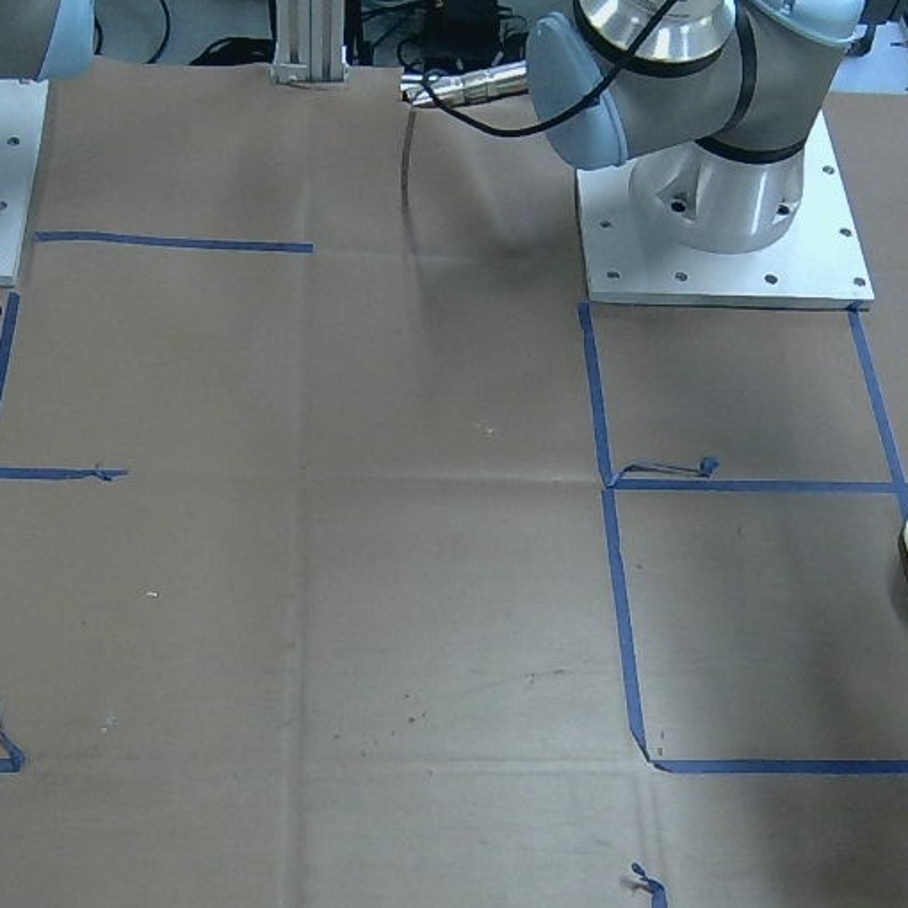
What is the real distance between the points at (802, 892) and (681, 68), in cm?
57.7
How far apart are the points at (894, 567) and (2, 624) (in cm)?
67.2
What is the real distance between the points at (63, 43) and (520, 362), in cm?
43.3
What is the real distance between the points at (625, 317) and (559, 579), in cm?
27.9
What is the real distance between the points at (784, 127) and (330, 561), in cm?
51.0
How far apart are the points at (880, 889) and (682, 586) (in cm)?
25.4
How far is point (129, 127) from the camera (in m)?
1.157
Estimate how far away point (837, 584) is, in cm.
94.7
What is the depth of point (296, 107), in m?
1.168
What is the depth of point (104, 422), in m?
0.989
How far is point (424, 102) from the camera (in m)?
1.138
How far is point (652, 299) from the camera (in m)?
1.082
